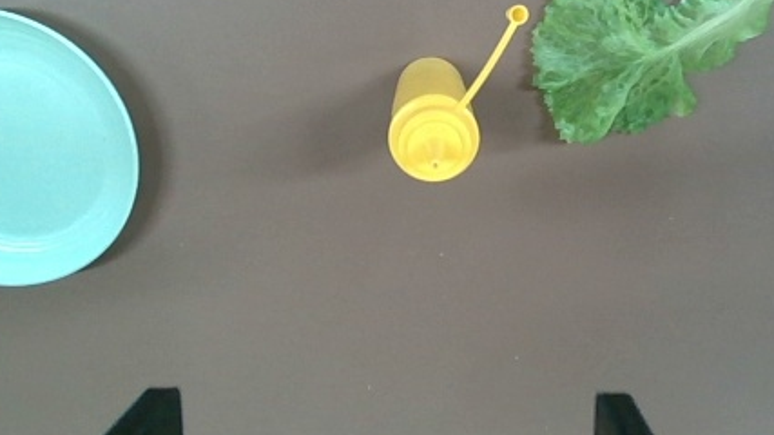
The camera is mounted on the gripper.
Should a gripper that must stay clear of the yellow squeeze bottle at (x=434, y=136) avoid moving left from the lettuce, as seen by the camera?
Yes
Suppose you stand behind the camera facing the same way. Which shoulder, left or right, is the lettuce farther from?
Left
If the photo were a map with north at the top, would the yellow squeeze bottle at (x=434, y=136) be north of the lettuce?
No
In OpenGL-style texture coordinates with v = 0 at the bottom of the image, which has the greater v, the lettuce or the yellow squeeze bottle at (x=434, y=136)?
The lettuce
